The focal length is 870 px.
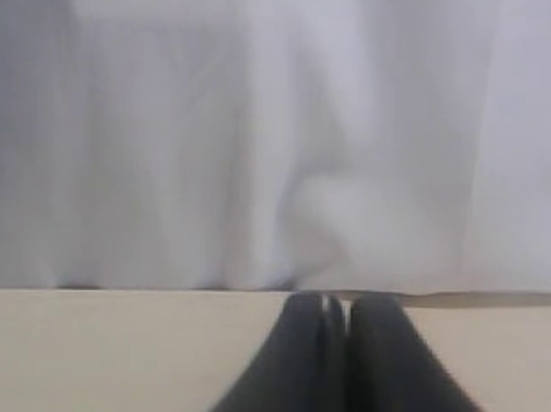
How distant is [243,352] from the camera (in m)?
0.59

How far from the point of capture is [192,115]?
621 millimetres

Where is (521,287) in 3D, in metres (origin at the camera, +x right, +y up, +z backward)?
(0.194, -0.064, -0.676)

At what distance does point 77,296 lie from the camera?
656 mm

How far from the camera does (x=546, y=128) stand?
2.082 feet

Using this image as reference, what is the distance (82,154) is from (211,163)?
9.0cm

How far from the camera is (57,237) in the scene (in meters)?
0.65

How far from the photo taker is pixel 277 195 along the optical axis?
0.64m

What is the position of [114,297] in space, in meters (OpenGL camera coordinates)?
(-0.117, -0.067, -0.656)

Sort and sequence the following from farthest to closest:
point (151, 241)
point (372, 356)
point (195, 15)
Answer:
point (151, 241) → point (195, 15) → point (372, 356)

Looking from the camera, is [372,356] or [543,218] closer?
[372,356]

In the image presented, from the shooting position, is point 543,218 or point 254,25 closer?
point 254,25

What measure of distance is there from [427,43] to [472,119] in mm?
66

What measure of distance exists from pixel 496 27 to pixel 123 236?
310 mm

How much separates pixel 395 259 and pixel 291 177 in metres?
0.10

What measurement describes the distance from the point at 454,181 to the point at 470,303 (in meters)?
0.10

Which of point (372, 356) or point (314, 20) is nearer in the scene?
point (372, 356)

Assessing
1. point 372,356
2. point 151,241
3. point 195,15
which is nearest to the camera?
point 372,356

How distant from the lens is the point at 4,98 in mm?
614

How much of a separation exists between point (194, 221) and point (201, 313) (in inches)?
2.65

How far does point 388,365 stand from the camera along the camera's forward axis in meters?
0.09

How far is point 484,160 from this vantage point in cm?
63.9

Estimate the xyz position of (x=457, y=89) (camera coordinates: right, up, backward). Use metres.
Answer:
(0.132, 0.085, -0.620)
